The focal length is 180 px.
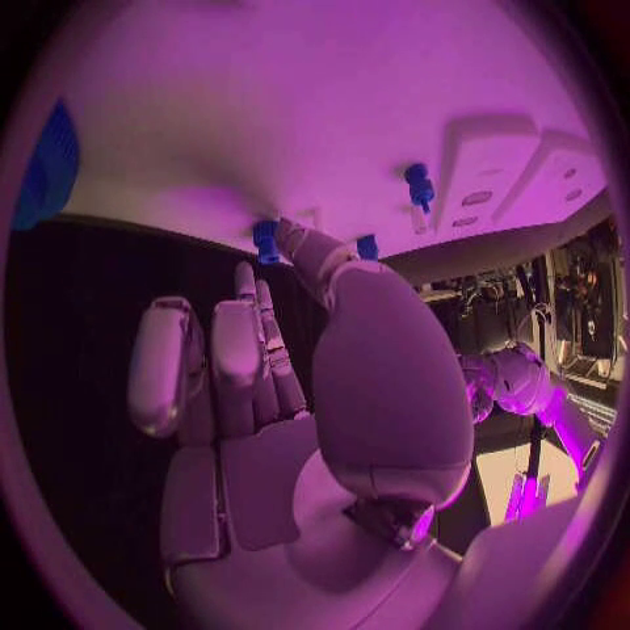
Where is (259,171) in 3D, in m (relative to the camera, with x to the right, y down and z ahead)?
(-0.025, -0.054, 0.071)

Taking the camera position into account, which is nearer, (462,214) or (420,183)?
(420,183)

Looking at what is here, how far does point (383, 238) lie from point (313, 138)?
129 mm

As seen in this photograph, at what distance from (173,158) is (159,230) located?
0.197 feet

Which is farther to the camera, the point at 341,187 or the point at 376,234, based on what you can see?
the point at 376,234

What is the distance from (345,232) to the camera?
14.7 cm

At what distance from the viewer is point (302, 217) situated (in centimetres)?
11.5

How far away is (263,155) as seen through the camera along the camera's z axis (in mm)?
63

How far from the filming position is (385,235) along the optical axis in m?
0.158

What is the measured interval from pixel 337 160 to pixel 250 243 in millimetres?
93

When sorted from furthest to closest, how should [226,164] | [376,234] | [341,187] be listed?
[376,234]
[341,187]
[226,164]

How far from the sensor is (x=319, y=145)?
0.205 ft

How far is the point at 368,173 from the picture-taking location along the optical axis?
0.081 meters

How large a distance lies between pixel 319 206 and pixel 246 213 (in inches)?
1.86

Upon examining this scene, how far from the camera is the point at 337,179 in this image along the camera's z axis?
8.4 cm

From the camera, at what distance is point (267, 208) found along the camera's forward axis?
99 mm

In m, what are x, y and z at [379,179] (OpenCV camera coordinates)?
(0.039, -0.062, 0.085)

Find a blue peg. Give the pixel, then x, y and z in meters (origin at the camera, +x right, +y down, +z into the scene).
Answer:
[268, 242], at (-0.029, -0.039, 0.114)
